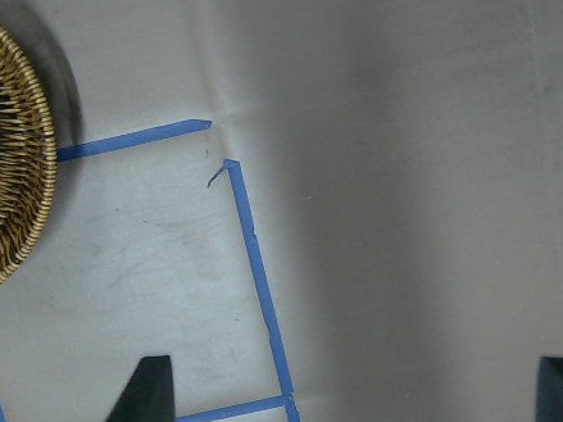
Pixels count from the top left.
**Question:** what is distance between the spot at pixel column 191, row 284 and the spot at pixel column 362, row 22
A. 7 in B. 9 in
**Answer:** B. 9 in

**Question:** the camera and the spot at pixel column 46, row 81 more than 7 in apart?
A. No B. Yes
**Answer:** B. Yes

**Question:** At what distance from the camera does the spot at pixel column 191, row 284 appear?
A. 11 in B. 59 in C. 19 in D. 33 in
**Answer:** C. 19 in

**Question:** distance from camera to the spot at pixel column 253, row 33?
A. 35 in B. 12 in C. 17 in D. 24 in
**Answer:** C. 17 in

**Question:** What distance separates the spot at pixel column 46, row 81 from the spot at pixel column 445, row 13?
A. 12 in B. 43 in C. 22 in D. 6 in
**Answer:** A. 12 in

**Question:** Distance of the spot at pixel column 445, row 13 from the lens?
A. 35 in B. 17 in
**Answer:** B. 17 in

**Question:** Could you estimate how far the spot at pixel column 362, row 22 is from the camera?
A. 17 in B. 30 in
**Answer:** A. 17 in

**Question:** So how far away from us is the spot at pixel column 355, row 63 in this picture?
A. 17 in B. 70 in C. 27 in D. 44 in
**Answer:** A. 17 in

